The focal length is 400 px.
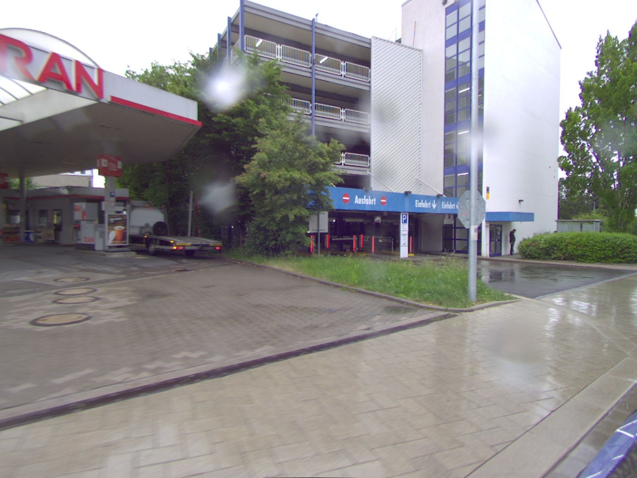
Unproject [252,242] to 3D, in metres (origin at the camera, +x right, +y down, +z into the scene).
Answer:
(-2.75, 0.15, 16.38)

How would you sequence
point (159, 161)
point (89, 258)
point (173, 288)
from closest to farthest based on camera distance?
1. point (173, 288)
2. point (89, 258)
3. point (159, 161)

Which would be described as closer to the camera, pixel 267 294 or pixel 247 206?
pixel 267 294

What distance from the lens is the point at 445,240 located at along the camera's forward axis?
3327cm

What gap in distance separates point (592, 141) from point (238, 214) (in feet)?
82.1

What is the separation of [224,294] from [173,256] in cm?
848

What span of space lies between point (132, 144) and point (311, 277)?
11.3 metres

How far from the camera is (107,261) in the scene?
13661 mm

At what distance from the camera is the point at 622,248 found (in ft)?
67.1

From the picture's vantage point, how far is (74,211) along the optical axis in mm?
17170

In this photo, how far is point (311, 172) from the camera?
1371 centimetres

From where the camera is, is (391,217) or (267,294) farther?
(391,217)

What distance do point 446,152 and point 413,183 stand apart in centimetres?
466

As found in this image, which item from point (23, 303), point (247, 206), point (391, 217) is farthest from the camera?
point (391, 217)

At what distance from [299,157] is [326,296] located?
7.36 metres

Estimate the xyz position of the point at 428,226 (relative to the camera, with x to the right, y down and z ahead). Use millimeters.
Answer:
(8530, -898, 30815)

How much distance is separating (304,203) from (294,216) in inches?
49.4

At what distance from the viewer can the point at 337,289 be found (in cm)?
916

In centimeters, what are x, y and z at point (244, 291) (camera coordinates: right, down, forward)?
(-163, 110, 862)

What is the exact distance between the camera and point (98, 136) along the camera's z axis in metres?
15.3

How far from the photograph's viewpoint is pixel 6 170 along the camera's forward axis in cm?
2529

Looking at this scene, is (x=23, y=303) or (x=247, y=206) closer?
(x=23, y=303)

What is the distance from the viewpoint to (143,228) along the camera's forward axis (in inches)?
739
